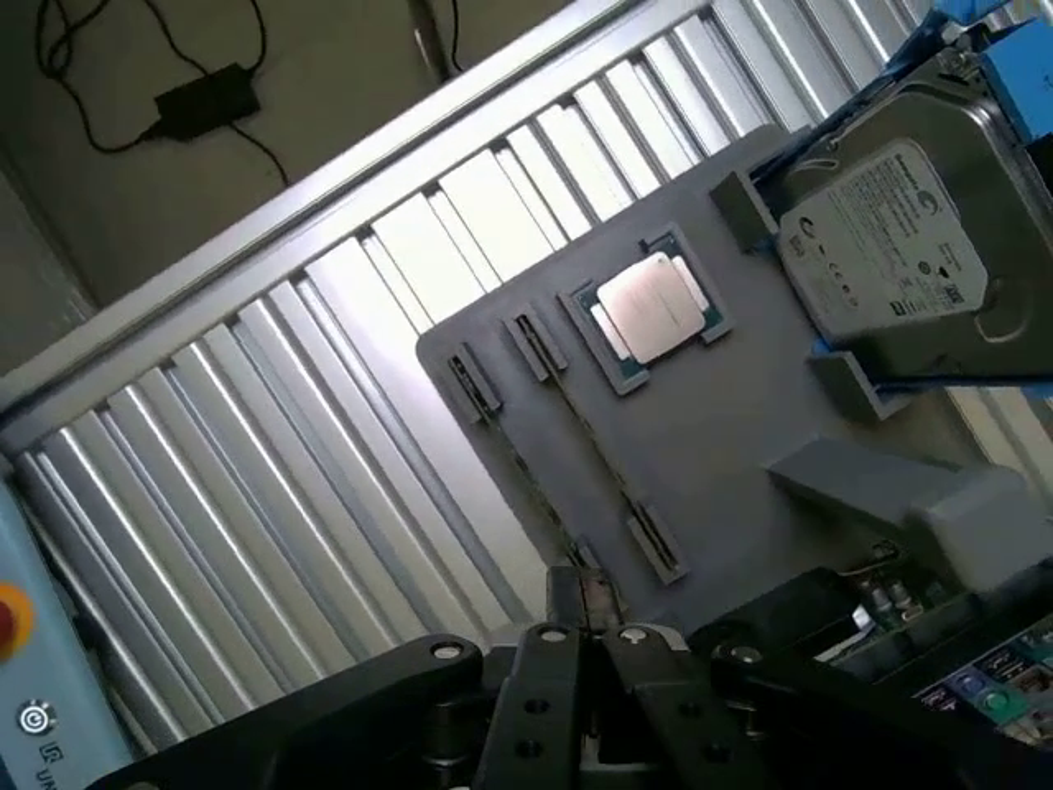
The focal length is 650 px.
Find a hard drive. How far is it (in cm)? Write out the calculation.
Pixel: (912, 213)
Edge pixels: (856, 114), (994, 378)
Size in the image = sqrt((994 - 856)^2 + (378 - 114)^2) = 298 px
True size: about 10.0 cm
Depth = focal length * true size / size in the image = 650 * 10.0 / 298 = 21.8 cm
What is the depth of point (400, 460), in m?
0.327
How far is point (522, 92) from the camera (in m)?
0.320
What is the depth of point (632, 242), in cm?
31.4
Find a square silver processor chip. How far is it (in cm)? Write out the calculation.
Pixel: (652, 308)
Edge pixels: (605, 335), (696, 282)
Size in the image = sqrt((696 - 605)^2 + (335 - 282)^2) = 105 px
True size: about 4.9 cm
Depth = focal length * true size / size in the image = 650 * 4.9 / 105 = 30.3 cm
